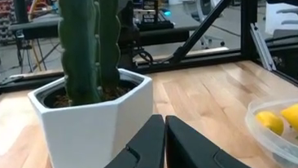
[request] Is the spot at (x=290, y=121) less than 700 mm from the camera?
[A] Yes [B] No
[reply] [A]
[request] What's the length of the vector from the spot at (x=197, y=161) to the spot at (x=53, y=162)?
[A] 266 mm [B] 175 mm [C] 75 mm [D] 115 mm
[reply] [A]
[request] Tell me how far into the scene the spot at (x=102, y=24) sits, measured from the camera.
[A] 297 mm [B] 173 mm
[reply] [A]
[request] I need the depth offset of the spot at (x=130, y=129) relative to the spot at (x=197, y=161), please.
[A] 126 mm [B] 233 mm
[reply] [B]
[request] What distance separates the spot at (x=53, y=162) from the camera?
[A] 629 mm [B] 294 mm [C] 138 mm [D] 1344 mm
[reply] [B]
